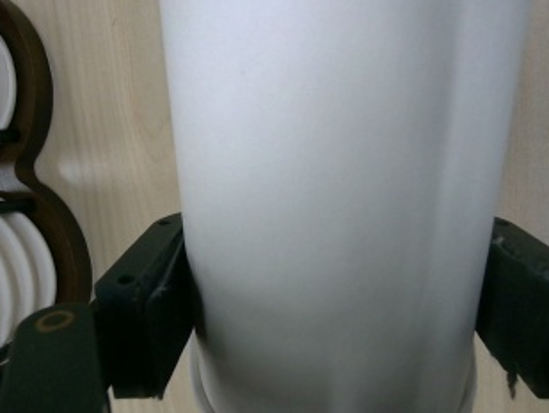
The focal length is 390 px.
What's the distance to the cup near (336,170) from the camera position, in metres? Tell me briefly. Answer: Along the camera's viewing axis, the cup near (336,170) is 0.046 m out.
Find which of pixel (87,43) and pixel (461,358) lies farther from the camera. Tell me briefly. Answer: Of pixel (87,43) and pixel (461,358), the one sitting further away is pixel (87,43).
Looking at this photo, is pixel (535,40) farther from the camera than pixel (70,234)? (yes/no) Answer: no
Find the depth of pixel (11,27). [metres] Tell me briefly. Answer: The camera sees pixel (11,27) at a depth of 0.199 m.
